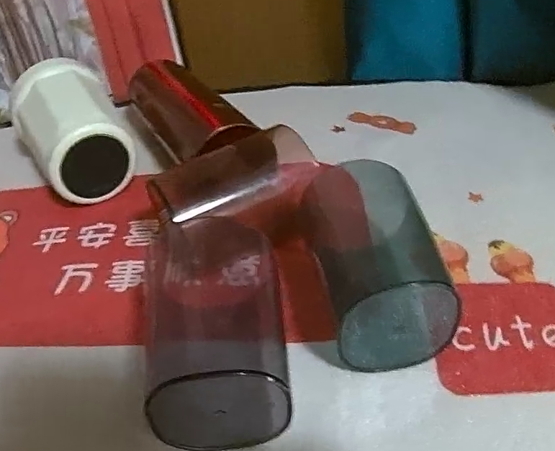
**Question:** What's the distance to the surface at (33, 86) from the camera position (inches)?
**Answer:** 16.3 inches

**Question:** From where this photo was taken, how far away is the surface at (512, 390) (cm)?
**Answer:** 24.6 centimetres

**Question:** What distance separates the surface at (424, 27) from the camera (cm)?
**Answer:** 50.6 centimetres

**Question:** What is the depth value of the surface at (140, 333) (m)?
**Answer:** 0.290 metres

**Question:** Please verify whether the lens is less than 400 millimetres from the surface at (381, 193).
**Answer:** Yes

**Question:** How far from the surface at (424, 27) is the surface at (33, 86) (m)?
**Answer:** 0.373 metres

